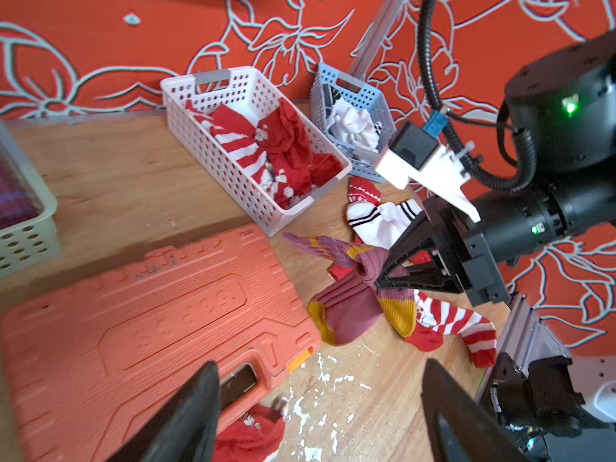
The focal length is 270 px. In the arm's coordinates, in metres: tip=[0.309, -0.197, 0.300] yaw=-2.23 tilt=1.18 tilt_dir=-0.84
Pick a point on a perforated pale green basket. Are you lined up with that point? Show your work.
Perforated pale green basket: pixel (6, 257)
Going straight down, the gripper lands at: (225, 421)
Gap right in the picture ≈ -0.239 m
Gap up in the picture ≈ 0.122 m
Picture right, in the arm's axes = (cos(yaw), sin(yaw)) = (cos(-2.23), sin(-2.23)) = (-0.612, -0.790)
Picture up, in the arm's axes = (-sin(yaw), cos(yaw)) = (0.790, -0.612)
Move = gap right × picture right + gap up × picture up = -0.239 × (-0.612, -0.790) + 0.122 × (0.790, -0.612) = (0.243, 0.114) m
Goal = tip + move = (0.309, -0.197) + (0.243, 0.114) = (0.552, -0.083) m
Distance to move = √(0.243² + 0.114²) = 0.268 m
Lined up (within 0.02 m)? 0.268 ≥ 0.02, so no
